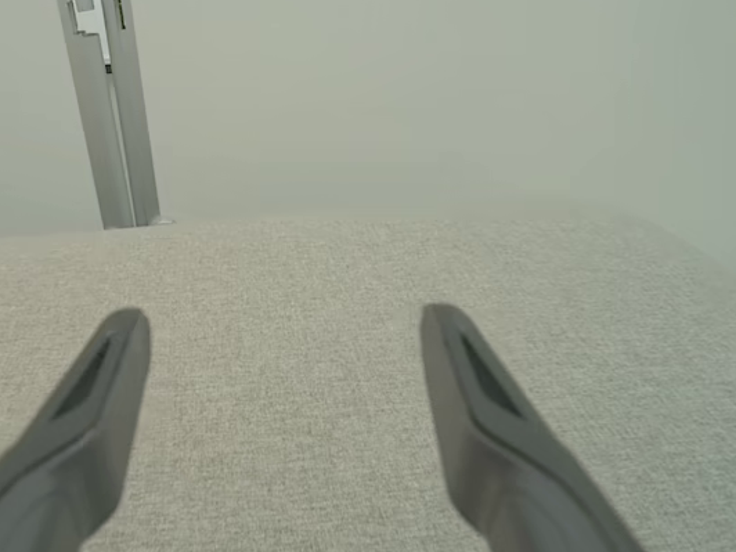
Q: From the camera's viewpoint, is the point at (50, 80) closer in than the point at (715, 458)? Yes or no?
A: No.
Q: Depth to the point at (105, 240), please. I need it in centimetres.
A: 47.0
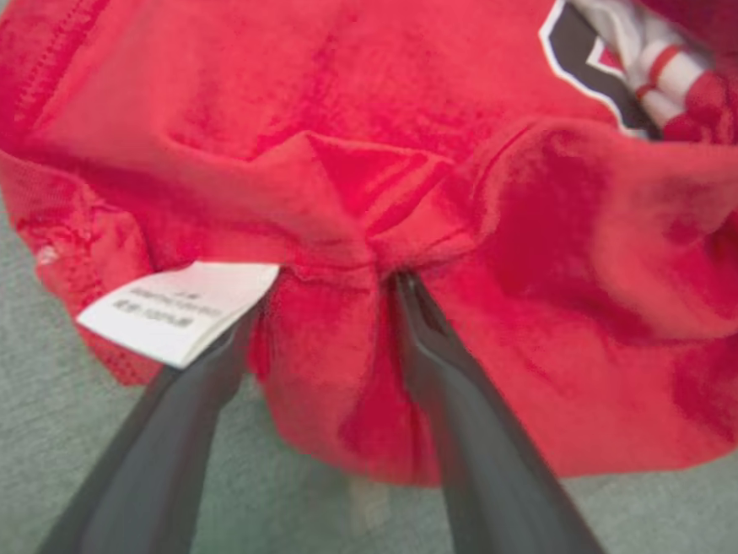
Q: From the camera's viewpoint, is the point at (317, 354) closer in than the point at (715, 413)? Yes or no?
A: Yes.
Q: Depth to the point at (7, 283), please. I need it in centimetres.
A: 8.5
